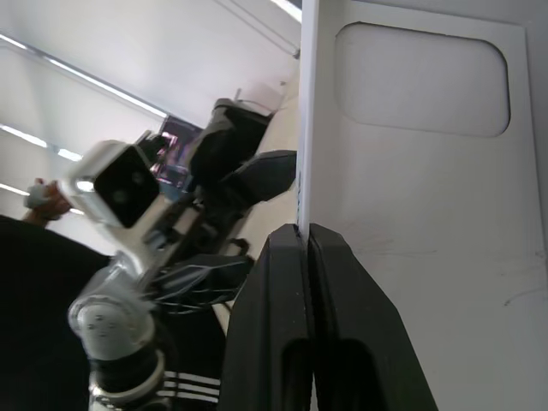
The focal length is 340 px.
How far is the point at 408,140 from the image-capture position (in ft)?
0.447

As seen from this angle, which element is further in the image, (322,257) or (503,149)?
(503,149)

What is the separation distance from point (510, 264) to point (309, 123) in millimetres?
106

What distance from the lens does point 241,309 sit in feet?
0.211

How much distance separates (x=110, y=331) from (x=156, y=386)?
79 millimetres

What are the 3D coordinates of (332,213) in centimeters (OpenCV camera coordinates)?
(2.2, 0.3, 11.8)

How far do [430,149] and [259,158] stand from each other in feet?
0.311

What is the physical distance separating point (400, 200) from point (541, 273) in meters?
0.066

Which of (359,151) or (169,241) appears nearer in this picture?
(359,151)

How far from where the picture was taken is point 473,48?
0.151 metres

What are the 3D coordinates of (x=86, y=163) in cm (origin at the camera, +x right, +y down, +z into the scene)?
(-10.3, -2.3, 19.0)

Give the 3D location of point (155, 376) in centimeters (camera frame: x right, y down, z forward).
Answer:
(-10.4, 15.6, 30.3)

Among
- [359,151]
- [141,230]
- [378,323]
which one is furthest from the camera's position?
[141,230]

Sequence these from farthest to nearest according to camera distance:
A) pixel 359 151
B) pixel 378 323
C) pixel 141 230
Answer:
pixel 141 230
pixel 359 151
pixel 378 323

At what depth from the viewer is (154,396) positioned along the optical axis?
0.304 metres

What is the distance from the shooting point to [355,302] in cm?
6.4

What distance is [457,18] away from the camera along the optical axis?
150 millimetres

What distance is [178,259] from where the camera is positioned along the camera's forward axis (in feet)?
0.681

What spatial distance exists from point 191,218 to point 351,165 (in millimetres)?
117

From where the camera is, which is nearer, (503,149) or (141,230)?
(503,149)

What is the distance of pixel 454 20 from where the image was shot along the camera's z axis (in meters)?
0.149

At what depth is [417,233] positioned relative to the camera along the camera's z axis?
125mm
